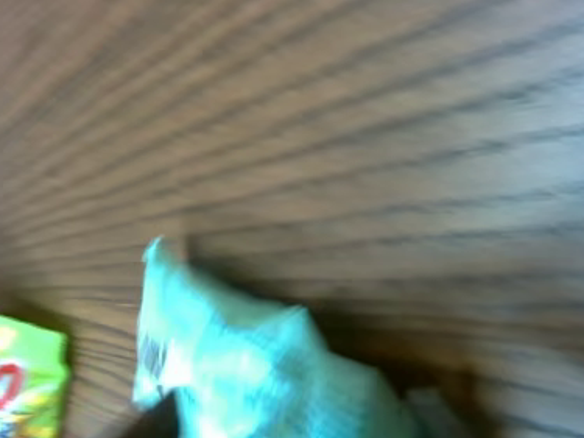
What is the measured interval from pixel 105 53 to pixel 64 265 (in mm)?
101

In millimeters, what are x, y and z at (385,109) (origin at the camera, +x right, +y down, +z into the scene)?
(22, -25, 118)

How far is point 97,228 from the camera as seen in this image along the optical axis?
210mm

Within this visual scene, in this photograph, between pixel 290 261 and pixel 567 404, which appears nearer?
pixel 567 404

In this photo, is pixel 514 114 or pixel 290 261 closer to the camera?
pixel 514 114

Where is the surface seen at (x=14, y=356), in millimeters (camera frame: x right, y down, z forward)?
(-135, 67, 245)

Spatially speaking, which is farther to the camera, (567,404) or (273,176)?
(273,176)

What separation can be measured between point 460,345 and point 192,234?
9.4cm

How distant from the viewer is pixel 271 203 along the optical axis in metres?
0.145

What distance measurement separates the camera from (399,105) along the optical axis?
11.5 centimetres

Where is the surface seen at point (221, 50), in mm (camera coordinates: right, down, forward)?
(-20, -49, 149)

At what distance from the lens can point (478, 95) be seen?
10.4 cm

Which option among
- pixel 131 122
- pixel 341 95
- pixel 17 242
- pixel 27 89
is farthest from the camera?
pixel 17 242

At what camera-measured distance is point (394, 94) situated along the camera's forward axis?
11.6 cm

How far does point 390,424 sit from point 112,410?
0.555ft

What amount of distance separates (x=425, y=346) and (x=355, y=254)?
2.8cm

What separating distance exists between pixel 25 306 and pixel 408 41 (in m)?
0.247

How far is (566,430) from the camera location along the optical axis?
0.102 metres

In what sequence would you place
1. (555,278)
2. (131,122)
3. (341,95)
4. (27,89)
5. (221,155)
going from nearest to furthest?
(555,278), (341,95), (221,155), (131,122), (27,89)

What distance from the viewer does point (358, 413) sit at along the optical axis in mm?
97

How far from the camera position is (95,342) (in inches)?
8.89

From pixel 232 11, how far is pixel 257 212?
57 mm

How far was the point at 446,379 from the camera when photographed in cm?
11.7
